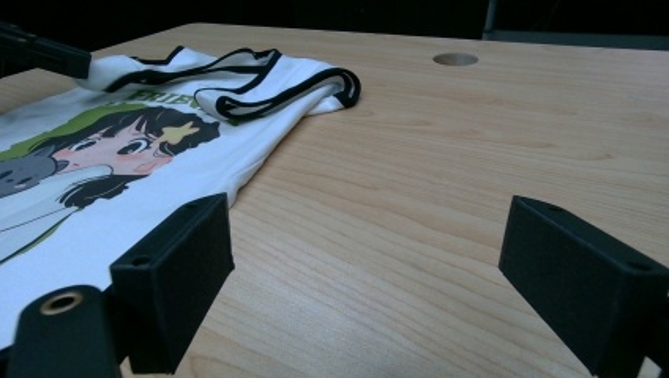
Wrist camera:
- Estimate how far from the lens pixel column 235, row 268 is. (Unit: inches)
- That's 6.6in.
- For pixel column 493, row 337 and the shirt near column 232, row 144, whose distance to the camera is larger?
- The shirt near column 232, row 144 lies farther out.
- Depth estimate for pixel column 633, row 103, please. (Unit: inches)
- The depth is 10.7in.
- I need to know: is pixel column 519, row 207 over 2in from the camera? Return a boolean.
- True
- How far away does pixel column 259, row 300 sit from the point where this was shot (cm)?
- 15.2cm from the camera.
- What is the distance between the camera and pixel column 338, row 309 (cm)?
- Pixel column 338, row 309 sits about 14.5cm away.
